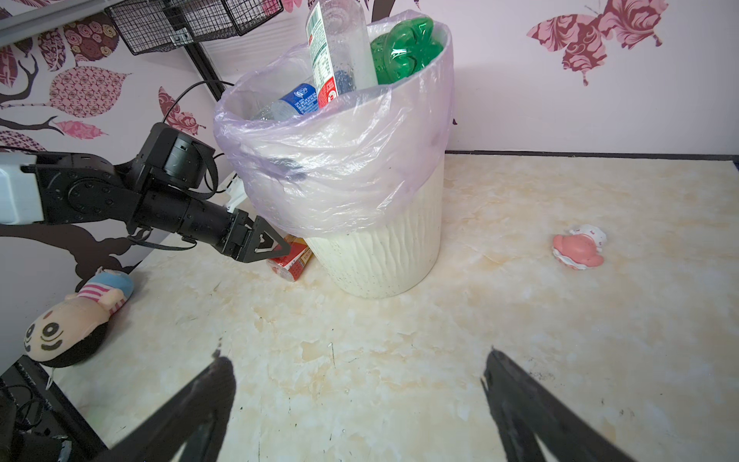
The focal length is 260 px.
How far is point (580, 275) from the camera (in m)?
0.371
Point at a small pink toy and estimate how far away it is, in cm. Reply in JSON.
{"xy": [575, 249], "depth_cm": 36.6}
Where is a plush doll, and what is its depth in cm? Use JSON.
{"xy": [65, 335], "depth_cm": 45.1}
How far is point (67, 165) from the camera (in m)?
0.260
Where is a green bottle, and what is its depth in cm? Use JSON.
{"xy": [404, 50], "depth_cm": 27.0}
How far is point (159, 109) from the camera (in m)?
0.704
